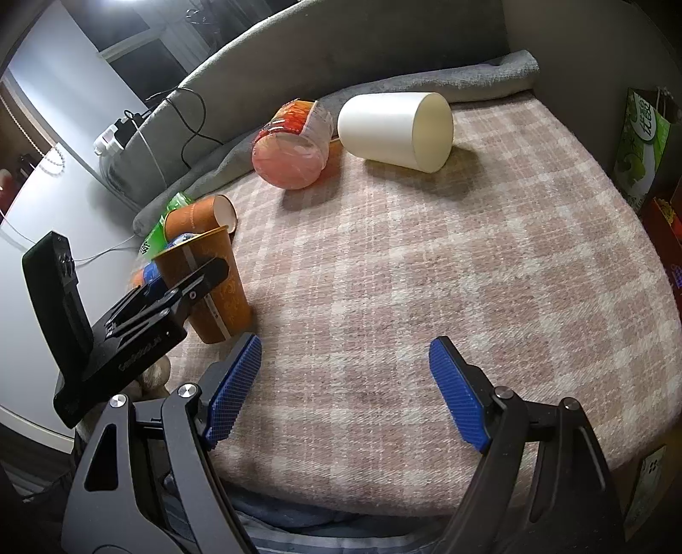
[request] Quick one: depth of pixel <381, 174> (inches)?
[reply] Its depth is about 9.6 inches.
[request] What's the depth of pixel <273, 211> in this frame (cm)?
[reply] It's about 29.0 centimeters away.
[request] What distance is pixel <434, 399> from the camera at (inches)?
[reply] I'd say 5.1 inches.
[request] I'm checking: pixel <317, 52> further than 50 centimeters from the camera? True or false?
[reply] false
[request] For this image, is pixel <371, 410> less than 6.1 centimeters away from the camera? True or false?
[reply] false
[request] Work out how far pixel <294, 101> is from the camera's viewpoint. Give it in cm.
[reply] Somewhere near 26.2 centimeters.
